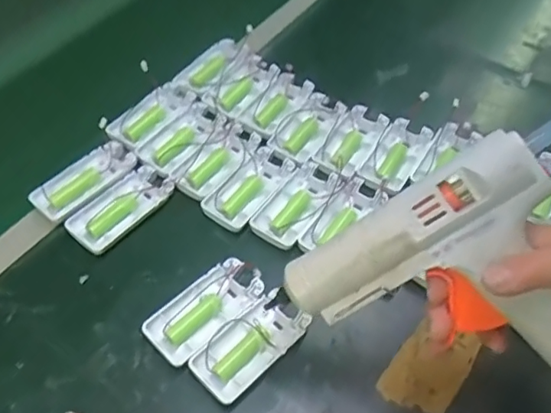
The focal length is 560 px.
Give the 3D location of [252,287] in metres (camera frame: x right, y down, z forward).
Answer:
(-0.018, 0.067, 0.457)

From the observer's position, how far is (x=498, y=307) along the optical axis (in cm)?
34.3

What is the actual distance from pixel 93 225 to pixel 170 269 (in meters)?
0.079

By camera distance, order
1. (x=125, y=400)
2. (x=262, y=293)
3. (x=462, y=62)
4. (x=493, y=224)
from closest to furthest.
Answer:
(x=493, y=224), (x=125, y=400), (x=262, y=293), (x=462, y=62)

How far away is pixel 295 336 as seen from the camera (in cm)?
43.1

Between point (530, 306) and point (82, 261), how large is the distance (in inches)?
13.62

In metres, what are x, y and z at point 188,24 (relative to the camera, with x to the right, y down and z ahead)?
(-0.202, -0.425, 1.298)

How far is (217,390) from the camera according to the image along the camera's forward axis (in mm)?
401

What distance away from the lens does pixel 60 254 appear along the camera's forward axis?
1.557 feet

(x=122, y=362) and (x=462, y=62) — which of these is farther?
(x=462, y=62)

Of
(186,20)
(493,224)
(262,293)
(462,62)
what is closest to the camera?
(493,224)

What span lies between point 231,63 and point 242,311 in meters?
0.326

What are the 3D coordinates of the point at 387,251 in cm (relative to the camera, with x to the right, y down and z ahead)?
(7.0, 2.8, 34.6)

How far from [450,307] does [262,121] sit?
1.000 feet

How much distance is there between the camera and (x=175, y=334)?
16.71 inches

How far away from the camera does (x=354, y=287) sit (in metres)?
0.359

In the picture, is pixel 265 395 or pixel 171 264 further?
pixel 171 264

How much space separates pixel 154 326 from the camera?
0.427m

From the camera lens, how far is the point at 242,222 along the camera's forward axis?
0.498 meters

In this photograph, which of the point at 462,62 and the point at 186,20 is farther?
the point at 186,20

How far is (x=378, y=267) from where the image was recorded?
0.351m

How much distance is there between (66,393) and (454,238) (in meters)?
0.295

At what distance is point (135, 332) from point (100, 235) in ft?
0.326
